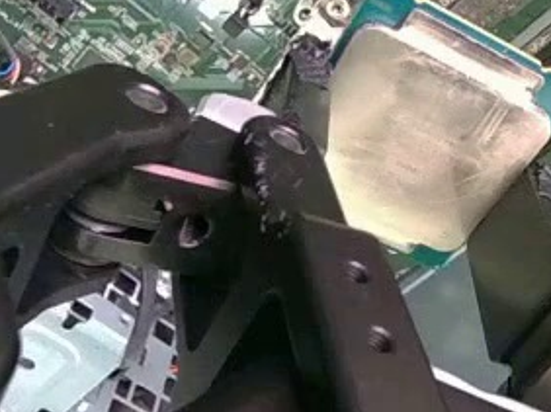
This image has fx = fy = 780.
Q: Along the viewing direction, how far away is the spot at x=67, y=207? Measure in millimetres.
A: Roughly 104 mm
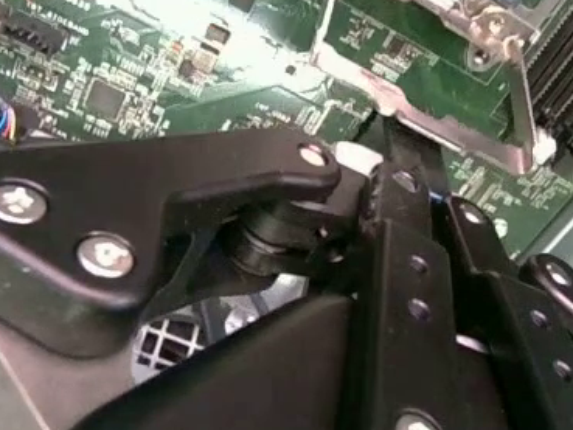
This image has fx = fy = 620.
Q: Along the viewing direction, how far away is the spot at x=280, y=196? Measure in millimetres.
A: Roughly 108 mm
